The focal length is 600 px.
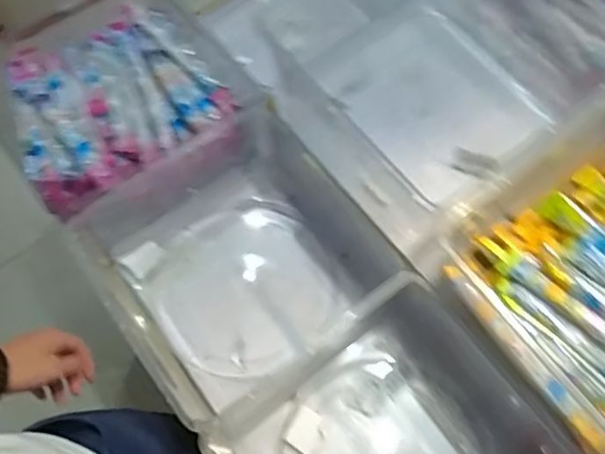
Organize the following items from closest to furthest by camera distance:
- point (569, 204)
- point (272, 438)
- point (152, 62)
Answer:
point (569, 204)
point (272, 438)
point (152, 62)

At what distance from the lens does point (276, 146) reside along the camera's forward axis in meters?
0.853

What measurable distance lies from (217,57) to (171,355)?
48.3 centimetres

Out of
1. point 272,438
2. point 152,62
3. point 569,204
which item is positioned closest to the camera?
point 569,204

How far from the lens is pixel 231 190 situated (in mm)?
874

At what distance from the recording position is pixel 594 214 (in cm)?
59.9

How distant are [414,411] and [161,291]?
1.213 ft

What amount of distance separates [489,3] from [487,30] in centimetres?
3.4

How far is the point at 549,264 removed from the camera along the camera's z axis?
585 mm

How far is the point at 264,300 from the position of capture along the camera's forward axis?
0.824 m

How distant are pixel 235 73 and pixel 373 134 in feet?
1.024

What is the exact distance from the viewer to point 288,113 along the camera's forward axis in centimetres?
73.6

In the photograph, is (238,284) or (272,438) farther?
(238,284)

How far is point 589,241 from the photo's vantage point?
0.574m

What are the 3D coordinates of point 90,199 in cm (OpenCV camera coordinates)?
(-25.9, -3.4, 72.9)

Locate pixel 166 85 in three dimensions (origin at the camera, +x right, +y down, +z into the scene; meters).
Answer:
(-0.188, -0.195, 0.824)

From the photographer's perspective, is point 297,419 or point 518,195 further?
point 297,419

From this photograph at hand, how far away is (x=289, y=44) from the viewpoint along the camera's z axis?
0.978 metres

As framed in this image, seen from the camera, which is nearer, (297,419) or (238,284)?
(297,419)

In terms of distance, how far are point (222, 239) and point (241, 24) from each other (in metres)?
0.397

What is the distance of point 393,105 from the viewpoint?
788 mm

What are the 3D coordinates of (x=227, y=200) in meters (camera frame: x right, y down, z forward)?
(-0.110, -0.039, 0.877)

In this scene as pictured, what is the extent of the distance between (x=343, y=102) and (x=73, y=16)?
4.342 ft
